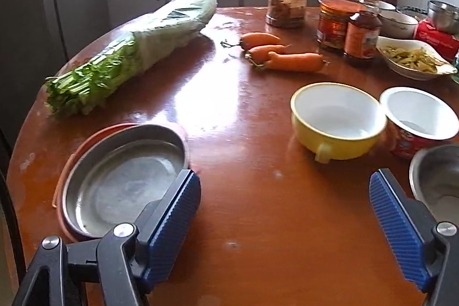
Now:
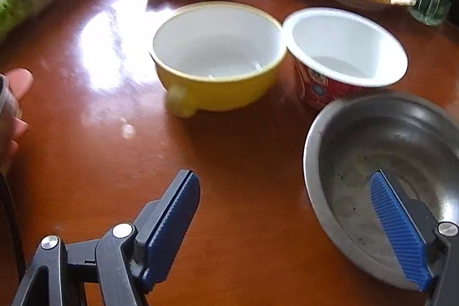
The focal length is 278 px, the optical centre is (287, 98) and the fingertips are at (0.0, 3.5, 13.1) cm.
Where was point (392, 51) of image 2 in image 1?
[448, 114]
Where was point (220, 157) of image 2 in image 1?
[347, 190]
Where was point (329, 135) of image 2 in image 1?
[419, 174]
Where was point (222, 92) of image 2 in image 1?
[351, 146]
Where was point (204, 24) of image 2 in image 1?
[319, 98]
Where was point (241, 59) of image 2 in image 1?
[347, 124]
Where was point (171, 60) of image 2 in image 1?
[314, 124]
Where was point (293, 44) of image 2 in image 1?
[389, 113]
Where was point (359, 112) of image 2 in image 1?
[431, 158]
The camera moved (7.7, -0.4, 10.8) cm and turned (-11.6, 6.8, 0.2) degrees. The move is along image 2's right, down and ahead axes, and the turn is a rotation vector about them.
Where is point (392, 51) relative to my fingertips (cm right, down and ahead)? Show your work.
Match in image 1: (448, 114)
Lens distortion: too large to triangulate
Depth ~ 23.5 cm
Right of the camera ~ 9.5 cm
Down from the camera ~ -4.3 cm
From the fingertips = (right, down, depth) - fingertips = (9.5, -4.3, 23.5) - (0.0, 3.5, 13.1) = (9.5, -7.8, 10.4) cm
Would the fingertips close on that exact spot? no
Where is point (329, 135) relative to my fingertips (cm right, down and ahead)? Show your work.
Match in image 1: (419, 174)
Lens distortion: too large to triangulate
Depth ~ 17.2 cm
Right of the camera = (x - centre x) * depth / focal length = (329 - 287) * 17.2 / 278 = 2.6 cm
Down from the camera = (y - centre y) * depth / focal length = (135 - 98) * 17.2 / 278 = 2.3 cm
From the fingertips = (right, down, depth) - fingertips = (2.6, 2.3, 17.2) - (0.0, 3.5, 13.1) = (2.6, -1.2, 4.1) cm
Would the fingertips close on that exact spot? no
